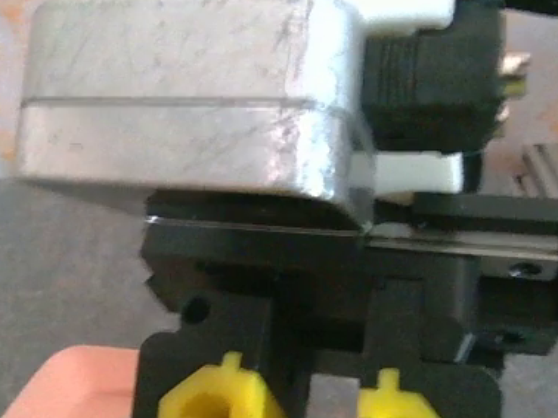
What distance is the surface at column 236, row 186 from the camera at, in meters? 0.062
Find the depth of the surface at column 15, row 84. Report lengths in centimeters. 74.4
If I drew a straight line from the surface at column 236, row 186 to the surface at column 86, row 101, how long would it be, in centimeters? 2.1
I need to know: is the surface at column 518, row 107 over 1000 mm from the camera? Nope
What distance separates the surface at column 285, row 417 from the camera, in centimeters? 12.7
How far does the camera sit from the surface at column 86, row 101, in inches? 2.7
